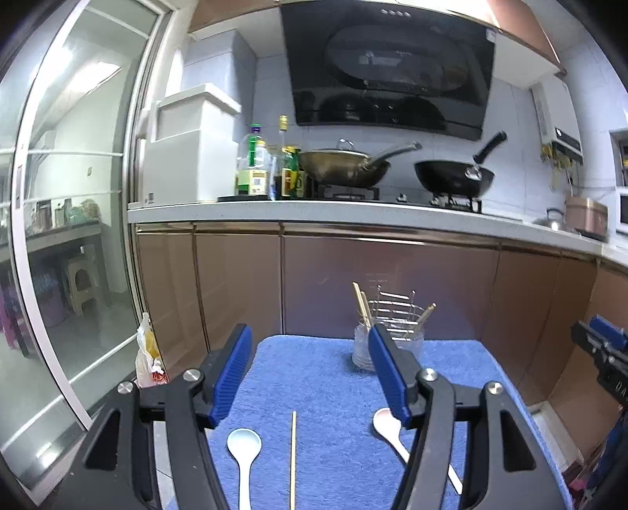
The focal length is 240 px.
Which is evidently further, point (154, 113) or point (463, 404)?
point (154, 113)

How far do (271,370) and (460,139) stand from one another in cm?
121.2

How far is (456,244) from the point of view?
1.609 feet

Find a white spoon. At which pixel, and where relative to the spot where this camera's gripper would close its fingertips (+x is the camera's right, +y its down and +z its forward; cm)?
(393, 432), offset (12.8, 22.7, 16.2)

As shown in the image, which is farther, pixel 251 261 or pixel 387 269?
pixel 251 261

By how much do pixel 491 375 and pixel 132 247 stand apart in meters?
1.280

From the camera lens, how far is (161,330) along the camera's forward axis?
0.720 metres

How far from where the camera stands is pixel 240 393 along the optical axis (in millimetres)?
394

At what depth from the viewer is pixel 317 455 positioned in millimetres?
269

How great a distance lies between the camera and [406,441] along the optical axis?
0.279 metres

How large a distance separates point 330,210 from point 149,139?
2.023 ft

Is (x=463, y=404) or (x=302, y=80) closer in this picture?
(x=463, y=404)

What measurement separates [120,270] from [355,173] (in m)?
1.016

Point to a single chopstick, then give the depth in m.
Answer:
(293, 459), 0.260 m

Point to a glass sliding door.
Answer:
(79,235)

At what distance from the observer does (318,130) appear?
0.991m

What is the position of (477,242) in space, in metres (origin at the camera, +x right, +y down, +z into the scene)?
(0.401, -0.052, 0.479)

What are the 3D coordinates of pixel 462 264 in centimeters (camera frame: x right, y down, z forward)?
(36.5, 0.0, 50.0)

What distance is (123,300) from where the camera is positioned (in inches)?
32.39

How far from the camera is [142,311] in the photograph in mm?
878

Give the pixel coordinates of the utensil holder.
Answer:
(408, 348)

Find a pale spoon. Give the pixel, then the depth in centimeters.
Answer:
(243, 451), 25.8 centimeters

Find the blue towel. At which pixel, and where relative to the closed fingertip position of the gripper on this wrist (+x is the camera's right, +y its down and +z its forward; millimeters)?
(326, 377), offset (32, 195, 322)
